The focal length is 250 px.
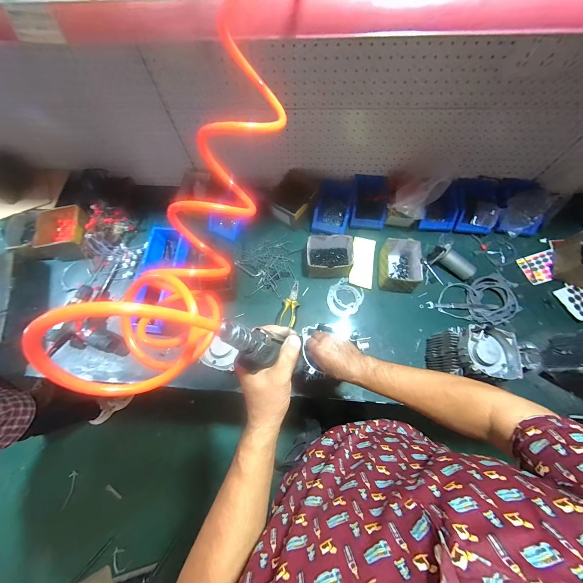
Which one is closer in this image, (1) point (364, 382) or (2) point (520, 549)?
(2) point (520, 549)

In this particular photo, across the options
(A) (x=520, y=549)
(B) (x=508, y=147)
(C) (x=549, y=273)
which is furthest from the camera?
(C) (x=549, y=273)

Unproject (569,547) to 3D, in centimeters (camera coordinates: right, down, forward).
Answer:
(18.3, 16.9, 16.6)

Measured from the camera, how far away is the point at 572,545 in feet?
0.549

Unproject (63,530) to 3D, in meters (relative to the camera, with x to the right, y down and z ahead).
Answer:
(-1.053, 1.104, 1.166)

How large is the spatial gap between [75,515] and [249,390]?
1.613 m

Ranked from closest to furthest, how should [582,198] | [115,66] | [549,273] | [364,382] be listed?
[364,382]
[115,66]
[549,273]
[582,198]

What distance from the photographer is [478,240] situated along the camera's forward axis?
895mm

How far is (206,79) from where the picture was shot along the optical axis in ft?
2.149

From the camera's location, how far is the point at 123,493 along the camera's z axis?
1.288 meters

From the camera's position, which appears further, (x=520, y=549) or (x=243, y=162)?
(x=243, y=162)

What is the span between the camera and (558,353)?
0.692 metres

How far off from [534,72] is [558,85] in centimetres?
9.0

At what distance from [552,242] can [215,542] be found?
1254 millimetres

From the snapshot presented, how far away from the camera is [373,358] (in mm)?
491

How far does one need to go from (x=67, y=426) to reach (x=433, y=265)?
1.872m

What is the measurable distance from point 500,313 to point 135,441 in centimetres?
177.9

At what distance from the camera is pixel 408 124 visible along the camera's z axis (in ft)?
2.369

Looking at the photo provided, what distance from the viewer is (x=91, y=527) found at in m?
1.197

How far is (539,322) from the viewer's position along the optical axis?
2.556 feet

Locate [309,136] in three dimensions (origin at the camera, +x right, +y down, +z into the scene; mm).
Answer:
(55, -481, 782)

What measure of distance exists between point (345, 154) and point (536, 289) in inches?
30.21

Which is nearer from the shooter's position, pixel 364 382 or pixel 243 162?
pixel 364 382
